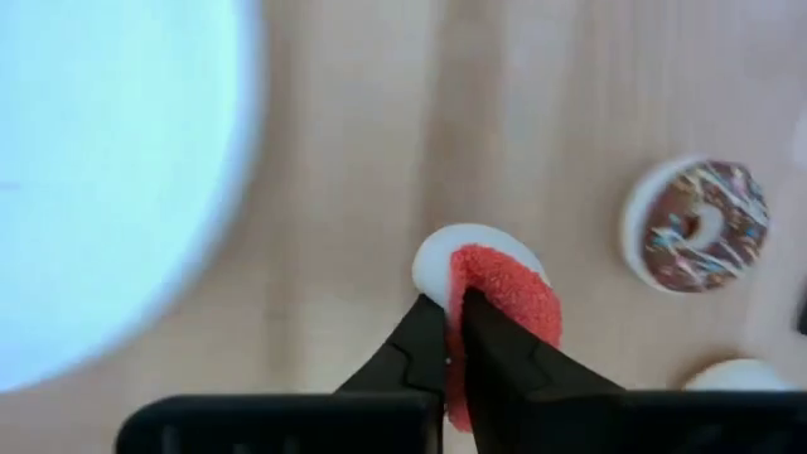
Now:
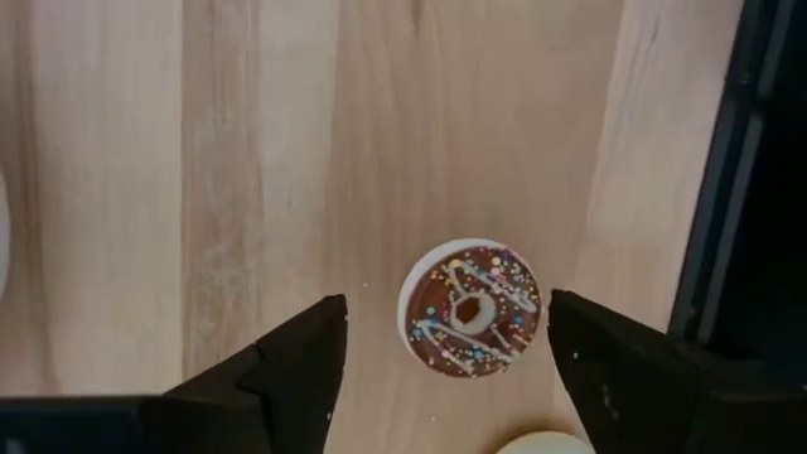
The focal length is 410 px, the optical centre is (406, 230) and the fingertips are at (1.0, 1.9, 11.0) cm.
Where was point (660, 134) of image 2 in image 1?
out of view
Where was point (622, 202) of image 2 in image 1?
out of view
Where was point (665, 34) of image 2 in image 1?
out of view
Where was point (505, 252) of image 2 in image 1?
[741, 165]
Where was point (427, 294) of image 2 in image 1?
[670, 202]
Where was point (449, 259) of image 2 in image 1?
[689, 168]
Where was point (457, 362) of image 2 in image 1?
[691, 273]
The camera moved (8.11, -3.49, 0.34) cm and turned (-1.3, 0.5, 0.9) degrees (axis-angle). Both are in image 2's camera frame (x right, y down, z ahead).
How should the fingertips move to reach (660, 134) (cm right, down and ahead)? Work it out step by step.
Match in image 1: out of view, so can't triangulate
Estimated depth ~ 15.2 cm
Right of the camera = (x - centre x) * depth / focal length = (660 - 406) * 15.2 / 410 = 9.4 cm
Down from the camera = (y - centre y) * depth / focal length = (134 - 230) * 15.2 / 410 = -3.6 cm
Offset = (right, down, depth) - fingertips = (9.4, -3.6, 15.2) - (1.0, 1.9, 11.0) = (8.4, -5.5, 4.2) cm
If I closed now, would that point be between the fingertips? no
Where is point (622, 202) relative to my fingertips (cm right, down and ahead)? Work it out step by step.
Match in image 1: out of view, so can't triangulate
Estimated depth ~ 15.6 cm
Right of the camera = (x - centre x) * depth / focal length = (622 - 406) * 15.6 / 410 = 8.2 cm
Down from the camera = (y - centre y) * depth / focal length = (202 - 230) * 15.6 / 410 = -1.1 cm
Offset = (right, down, depth) - fingertips = (8.2, -1.1, 15.6) - (1.0, 1.9, 11.0) = (7.2, -3.0, 4.6) cm
If I closed now, would that point be between the fingertips? no
